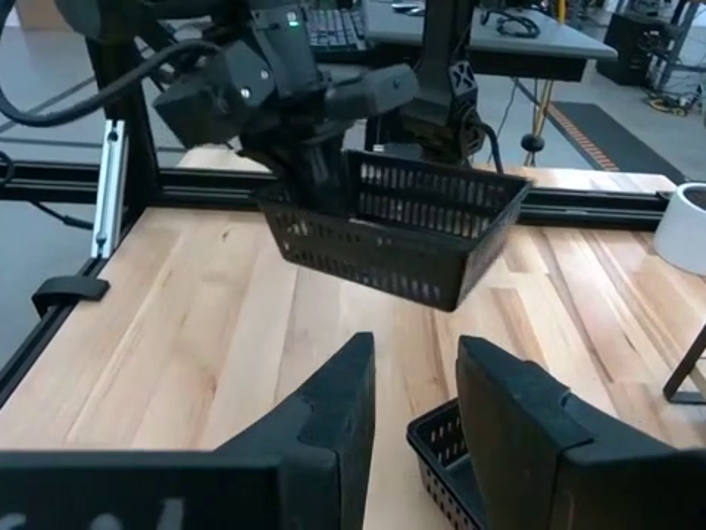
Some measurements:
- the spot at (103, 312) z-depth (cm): 44
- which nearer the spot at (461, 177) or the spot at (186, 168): spot at (461, 177)
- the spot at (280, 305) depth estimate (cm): 45
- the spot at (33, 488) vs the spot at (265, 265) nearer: spot at (33, 488)
